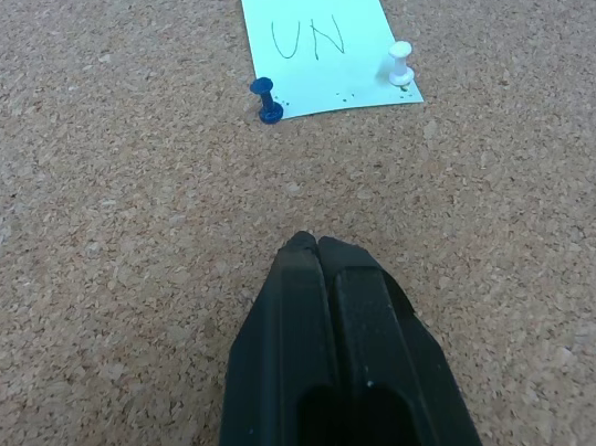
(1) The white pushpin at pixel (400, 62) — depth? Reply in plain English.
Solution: Approximately 134 millimetres.
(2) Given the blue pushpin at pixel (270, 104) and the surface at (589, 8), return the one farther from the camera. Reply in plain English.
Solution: The farther one is the surface at (589, 8).
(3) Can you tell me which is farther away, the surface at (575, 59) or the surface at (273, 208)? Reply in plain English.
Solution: The surface at (575, 59) is further away.
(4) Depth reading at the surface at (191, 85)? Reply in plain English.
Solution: I'd estimate 139 millimetres.
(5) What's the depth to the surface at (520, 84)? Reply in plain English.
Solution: 144 millimetres.
